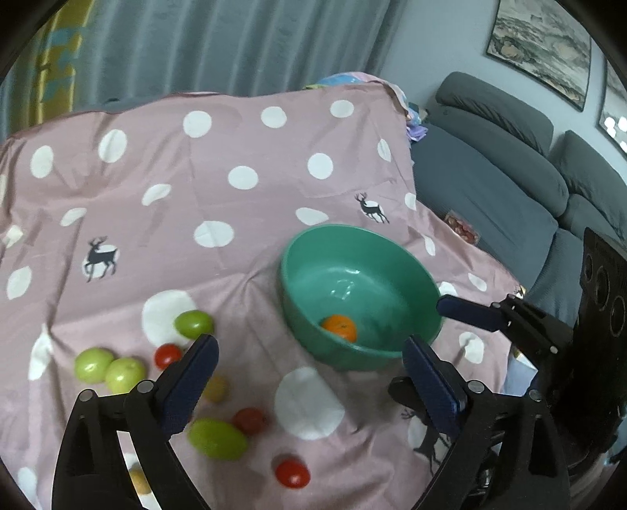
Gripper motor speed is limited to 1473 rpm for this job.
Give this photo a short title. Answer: Robot grippers sorting colorful produce
Camera-to-point (198, 414) range? Roughly is fine. Answer: 7 inches
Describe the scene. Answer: Robot grippers work over a table covered with a pinkish cloth, where a green bowl holds an orange item. Several green, red and yellowish fruits or vegetables lie scattered on the cloth. A dark grey sofa and framed pictures are visible in the background.
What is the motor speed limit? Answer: The gripper motor speed limit is 1473 rpm.
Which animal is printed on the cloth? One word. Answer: Deer
dist the grey sofa @ (502, 188) to the green bowl @ (376, 255)? Roughly is fine. Answer: 25 inches
Q: distance between point (368, 391) and point (332, 63)? Roughly is fine. Answer: 53 inches
